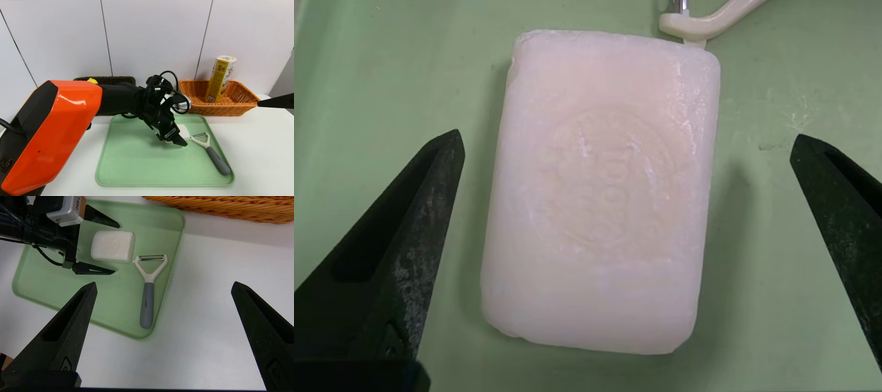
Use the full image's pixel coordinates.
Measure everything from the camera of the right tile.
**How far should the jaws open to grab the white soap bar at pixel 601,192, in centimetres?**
6

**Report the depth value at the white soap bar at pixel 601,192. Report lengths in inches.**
5

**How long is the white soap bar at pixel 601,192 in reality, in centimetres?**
8

